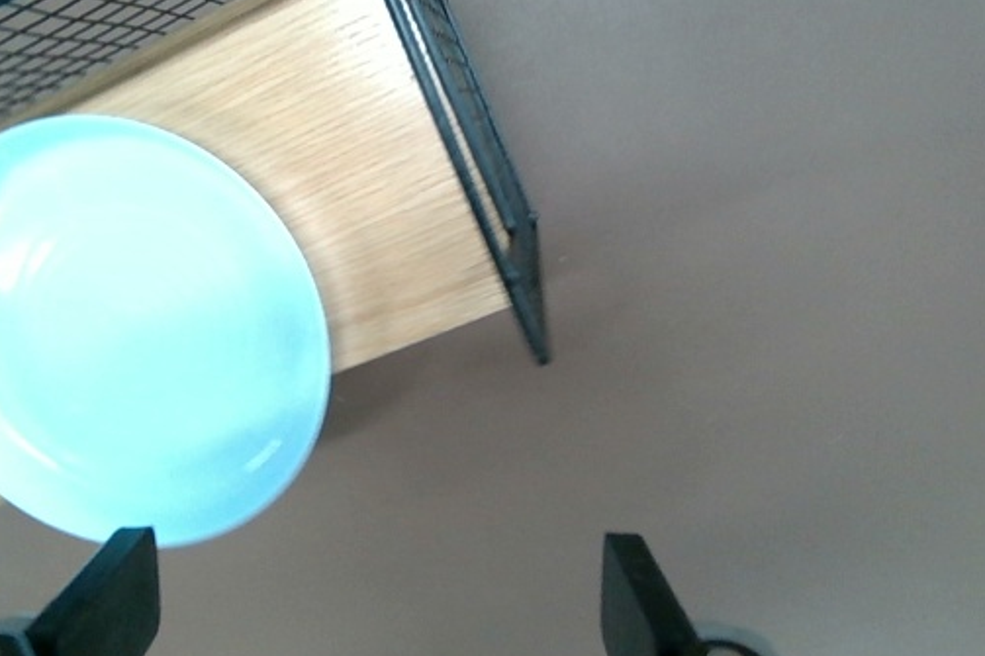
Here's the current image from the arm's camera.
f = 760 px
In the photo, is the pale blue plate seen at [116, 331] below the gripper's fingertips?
No.
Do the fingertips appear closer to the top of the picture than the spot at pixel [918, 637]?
Yes.
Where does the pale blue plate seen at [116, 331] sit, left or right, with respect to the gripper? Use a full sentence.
From the hand's current position, the pale blue plate seen at [116, 331] is to the left.
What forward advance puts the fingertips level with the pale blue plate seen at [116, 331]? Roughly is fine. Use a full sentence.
The pale blue plate seen at [116, 331] lies ahead of the gripper tips, along the gripper axis, by 17 cm.
